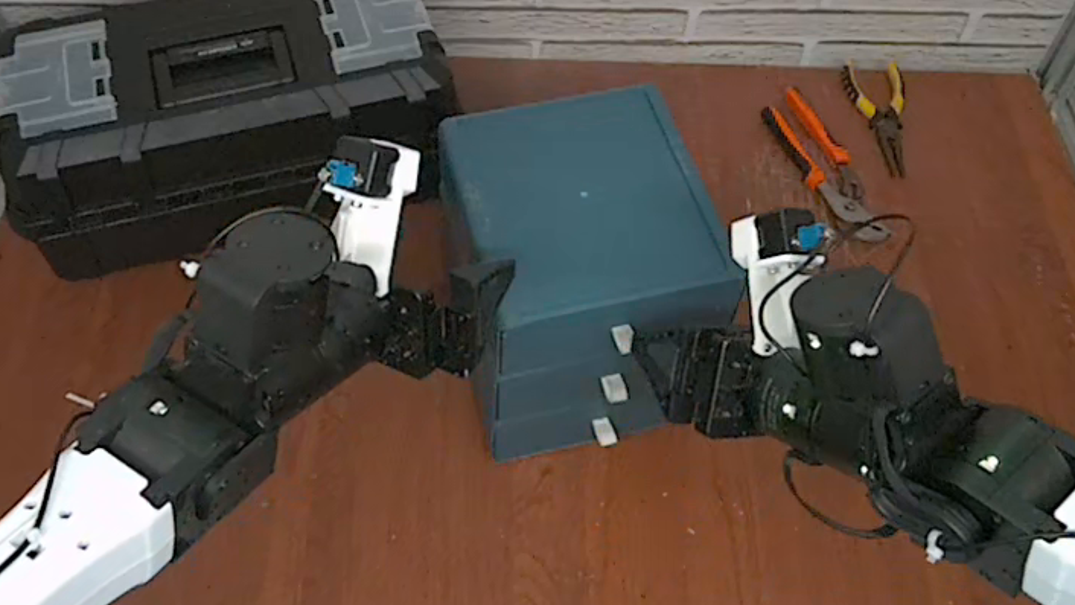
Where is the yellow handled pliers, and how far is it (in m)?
(885, 118), 1.188 m
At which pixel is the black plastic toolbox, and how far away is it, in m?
(154, 136), 0.942 m
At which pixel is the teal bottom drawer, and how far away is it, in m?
(596, 422), 0.923 m
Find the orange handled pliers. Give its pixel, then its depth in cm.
(847, 200), 111.7 cm
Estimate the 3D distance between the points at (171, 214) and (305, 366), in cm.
40.4
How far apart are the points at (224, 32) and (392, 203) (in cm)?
42.4
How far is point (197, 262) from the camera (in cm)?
56.7
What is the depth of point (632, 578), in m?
0.88
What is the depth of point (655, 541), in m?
0.90
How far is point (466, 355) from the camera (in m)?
0.68
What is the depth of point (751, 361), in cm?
69.1
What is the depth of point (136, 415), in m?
0.56
